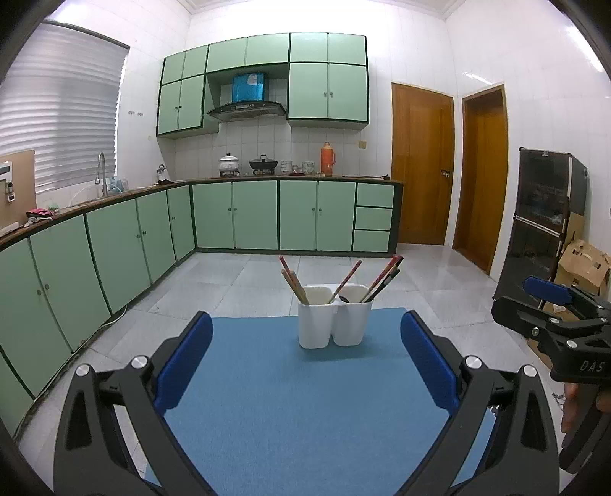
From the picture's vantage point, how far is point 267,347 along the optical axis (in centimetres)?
47.5

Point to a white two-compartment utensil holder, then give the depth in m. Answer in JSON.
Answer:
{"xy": [339, 321], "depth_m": 0.458}

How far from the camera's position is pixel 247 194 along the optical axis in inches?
86.93

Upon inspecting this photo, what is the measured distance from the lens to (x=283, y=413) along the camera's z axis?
1.043 ft

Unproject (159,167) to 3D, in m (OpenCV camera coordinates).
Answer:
(-1.658, -0.931, 2.148)

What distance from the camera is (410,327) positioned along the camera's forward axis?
0.100 meters

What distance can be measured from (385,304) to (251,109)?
2.155 metres

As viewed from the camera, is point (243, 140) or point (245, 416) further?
point (243, 140)

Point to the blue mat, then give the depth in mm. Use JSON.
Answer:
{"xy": [298, 401], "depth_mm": 345}

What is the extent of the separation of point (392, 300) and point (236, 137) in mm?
2442

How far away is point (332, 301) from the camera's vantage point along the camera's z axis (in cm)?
45.1

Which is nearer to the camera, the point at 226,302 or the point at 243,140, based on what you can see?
the point at 226,302

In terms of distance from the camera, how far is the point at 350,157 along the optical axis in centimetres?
256.2

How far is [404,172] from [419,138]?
0.505 m

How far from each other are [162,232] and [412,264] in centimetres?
237.6

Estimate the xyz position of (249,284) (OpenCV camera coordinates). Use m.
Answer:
(-0.451, 0.265, 1.802)

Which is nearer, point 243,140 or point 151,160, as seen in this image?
point 151,160

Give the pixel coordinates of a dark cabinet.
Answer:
(542, 229)

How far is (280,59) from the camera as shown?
70.38 inches

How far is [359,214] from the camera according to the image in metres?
2.224
